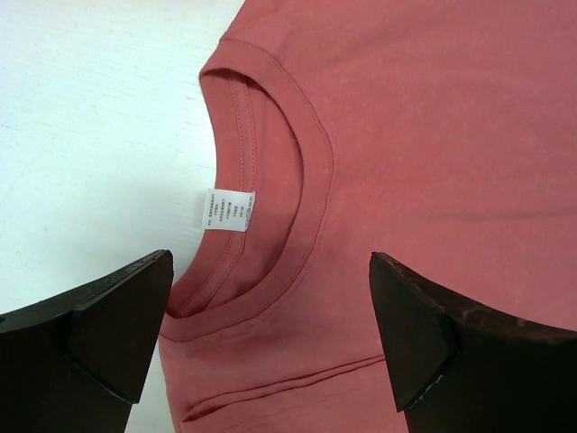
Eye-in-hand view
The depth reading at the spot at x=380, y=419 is 10.2 in.
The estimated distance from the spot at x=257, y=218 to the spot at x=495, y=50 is 7.7 in.
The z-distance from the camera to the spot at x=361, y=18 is 9.1 in.
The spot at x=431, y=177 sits 9.6 in from the camera.
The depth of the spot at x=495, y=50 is 9.2 in.
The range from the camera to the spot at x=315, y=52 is 9.2 in.
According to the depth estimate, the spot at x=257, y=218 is 9.6 in from the camera.
